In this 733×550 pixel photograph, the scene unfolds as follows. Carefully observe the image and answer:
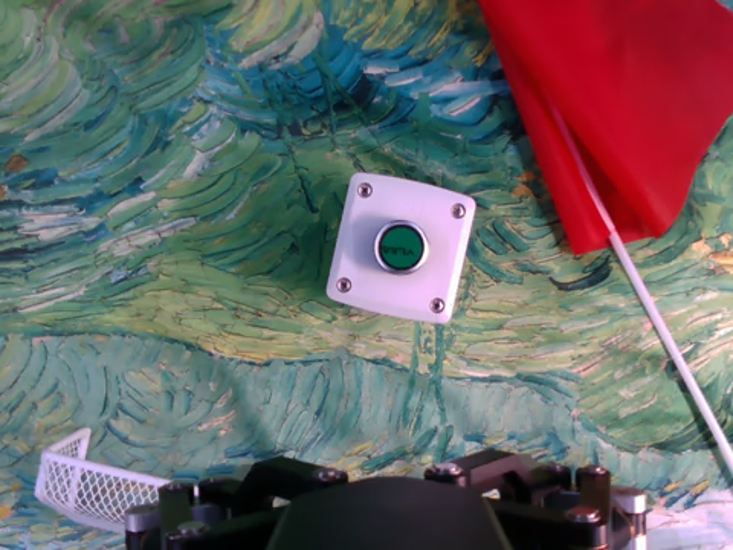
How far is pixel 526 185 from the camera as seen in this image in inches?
17.53

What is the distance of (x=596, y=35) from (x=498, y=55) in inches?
2.40

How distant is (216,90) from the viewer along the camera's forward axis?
44.8 centimetres

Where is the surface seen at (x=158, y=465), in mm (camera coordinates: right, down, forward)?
(-135, 123, 452)

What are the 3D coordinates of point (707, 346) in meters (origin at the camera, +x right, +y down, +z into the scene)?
(0.223, 0.046, 0.444)

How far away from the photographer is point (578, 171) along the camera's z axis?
0.436m

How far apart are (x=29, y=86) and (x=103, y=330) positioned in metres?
0.162

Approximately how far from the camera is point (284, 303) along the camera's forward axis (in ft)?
1.476

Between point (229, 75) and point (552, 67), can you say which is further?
point (229, 75)

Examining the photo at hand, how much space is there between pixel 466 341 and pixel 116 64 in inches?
11.25

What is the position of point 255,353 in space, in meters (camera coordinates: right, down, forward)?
(-0.072, 0.051, 0.449)

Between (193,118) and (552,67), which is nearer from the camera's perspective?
(552,67)

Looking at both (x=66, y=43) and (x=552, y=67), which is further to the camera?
(x=66, y=43)

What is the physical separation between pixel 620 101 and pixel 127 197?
0.318m

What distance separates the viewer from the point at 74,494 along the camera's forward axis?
1.293 ft

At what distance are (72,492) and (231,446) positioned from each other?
97 millimetres

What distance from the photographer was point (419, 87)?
1.467 ft

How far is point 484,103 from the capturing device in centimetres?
44.7

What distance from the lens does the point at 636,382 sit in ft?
1.462

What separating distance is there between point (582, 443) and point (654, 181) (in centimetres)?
17.4

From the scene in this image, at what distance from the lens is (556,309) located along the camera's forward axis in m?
0.446
